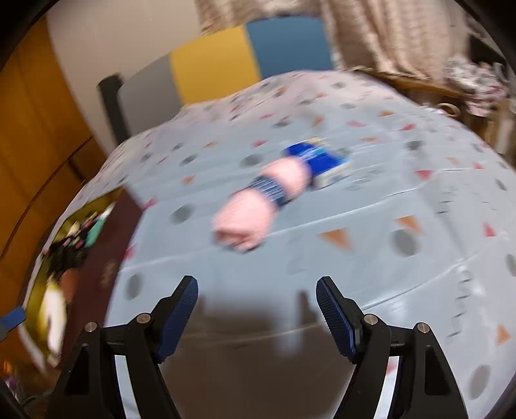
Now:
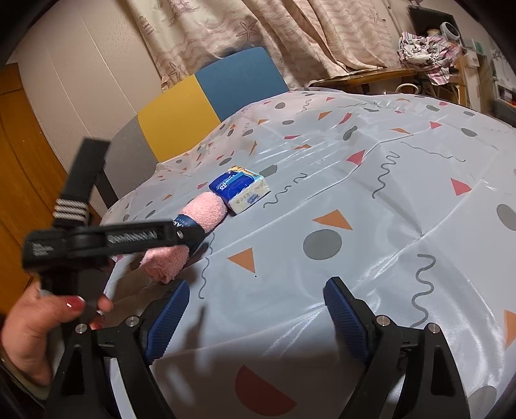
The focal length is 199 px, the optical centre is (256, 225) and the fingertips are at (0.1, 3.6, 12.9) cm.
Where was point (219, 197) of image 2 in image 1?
[304, 167]
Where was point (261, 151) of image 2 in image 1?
[326, 129]
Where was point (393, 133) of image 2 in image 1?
[450, 162]
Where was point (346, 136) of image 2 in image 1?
[411, 146]
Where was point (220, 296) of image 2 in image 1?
[322, 271]
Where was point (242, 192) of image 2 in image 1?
[330, 170]
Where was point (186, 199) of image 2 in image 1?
[241, 154]
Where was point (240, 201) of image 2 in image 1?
[326, 178]
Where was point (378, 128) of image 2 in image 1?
[438, 152]
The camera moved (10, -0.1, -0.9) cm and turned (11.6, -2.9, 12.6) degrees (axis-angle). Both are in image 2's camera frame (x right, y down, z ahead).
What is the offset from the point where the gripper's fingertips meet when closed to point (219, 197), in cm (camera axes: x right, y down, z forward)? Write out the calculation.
In image 1: (304, 167)
Lens distortion: small
Corrected for the turn = (304, 167) rotated by (-11.6, 2.9, -12.6) degrees = (303, 198)
Parallax in x = 303 - 219 = 84 px
Pixels from centre = 303 - 256 = 47 px
Depth = (focal length × move right - pixels from centre × move ahead) / parallax = (199 × 10 - 47 × (-0.9)) / 84 = (1990 - (-42.3)) / 84 = 2032.3 / 84 = 24.2 cm
Right of the camera = (x - centre x) × depth / focal length = (219 - 256) × 24.2 / 199 = -4.5 cm
Down from the camera = (y - centre y) × depth / focal length = (197 - 225) × 24.2 / 199 = -3.4 cm
From the fingertips = (right, down, depth) - fingertips = (-4.5, -3.4, 24.2) - (0.1, 3.6, 12.9) = (-4.6, -7.0, 11.3) cm
Between the fingers? no
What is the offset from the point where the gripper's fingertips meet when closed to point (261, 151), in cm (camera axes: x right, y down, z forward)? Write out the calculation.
In image 1: (326, 129)
Lens distortion: too large to triangulate
Estimated depth ≈ 33.7 cm
Right of the camera ≈ 0.9 cm
Down from the camera ≈ -13.0 cm
From the fingertips = (right, down, depth) - fingertips = (0.9, -13.0, 33.7) - (0.1, 3.6, 12.9) = (0.8, -16.6, 20.8) cm
Between the fingers? no
